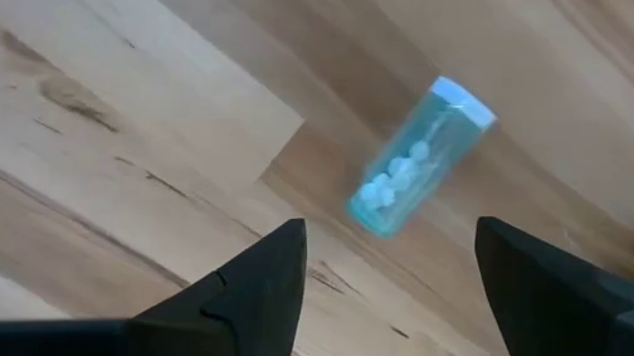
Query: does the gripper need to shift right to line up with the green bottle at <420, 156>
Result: yes
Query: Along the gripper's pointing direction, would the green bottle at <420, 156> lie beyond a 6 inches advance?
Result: no
